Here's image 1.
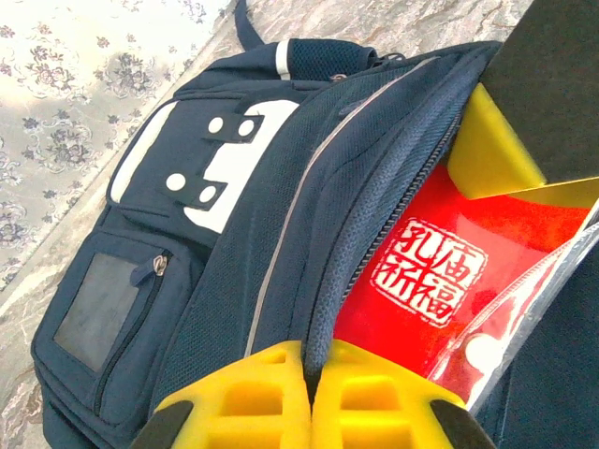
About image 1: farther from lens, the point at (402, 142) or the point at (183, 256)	point at (183, 256)
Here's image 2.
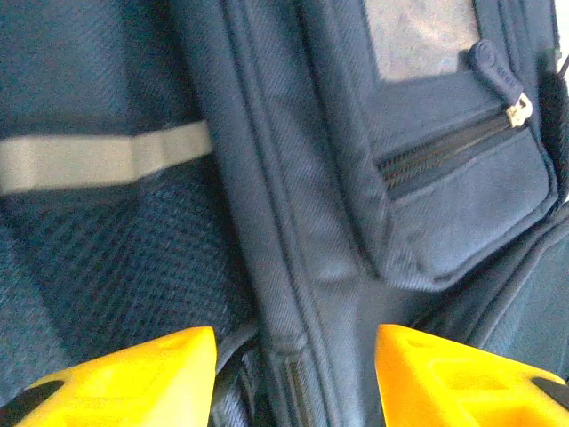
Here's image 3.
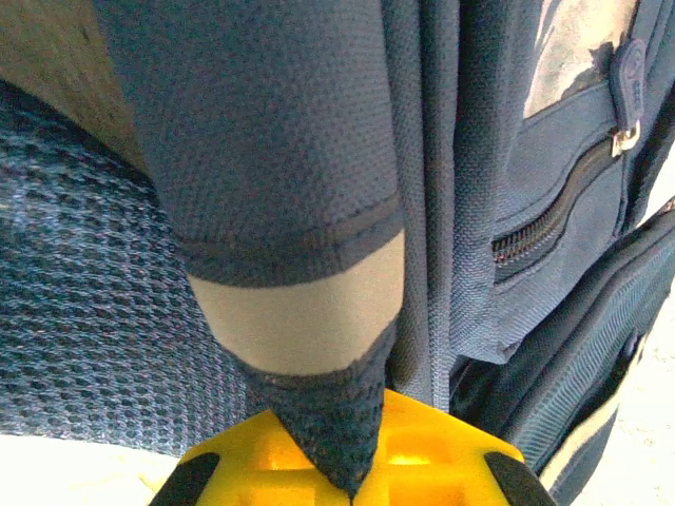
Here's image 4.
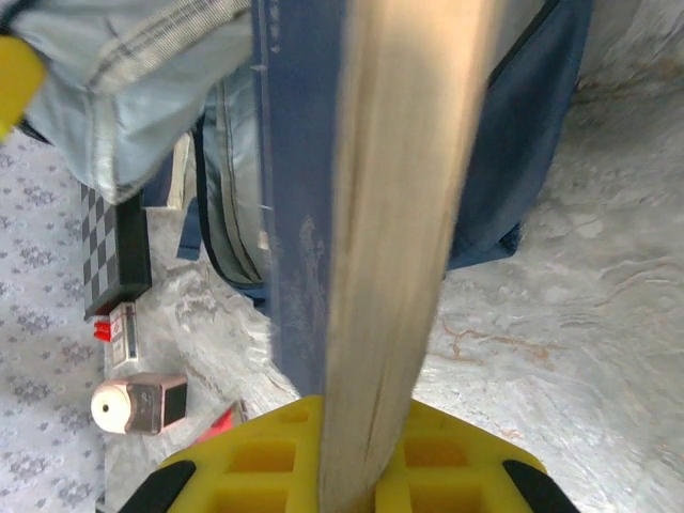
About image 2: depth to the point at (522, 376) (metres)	0.06
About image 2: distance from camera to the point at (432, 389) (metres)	0.06
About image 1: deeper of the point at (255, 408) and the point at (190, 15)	point at (190, 15)
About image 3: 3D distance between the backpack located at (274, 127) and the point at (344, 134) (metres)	0.01
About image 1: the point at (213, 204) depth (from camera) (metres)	0.25
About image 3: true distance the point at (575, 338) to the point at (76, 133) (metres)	0.23
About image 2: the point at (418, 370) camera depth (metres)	0.07
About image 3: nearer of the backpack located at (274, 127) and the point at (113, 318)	backpack located at (274, 127)
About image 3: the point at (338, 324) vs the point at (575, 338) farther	point at (575, 338)
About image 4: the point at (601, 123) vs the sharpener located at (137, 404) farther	sharpener located at (137, 404)
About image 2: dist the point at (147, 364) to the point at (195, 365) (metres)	0.01
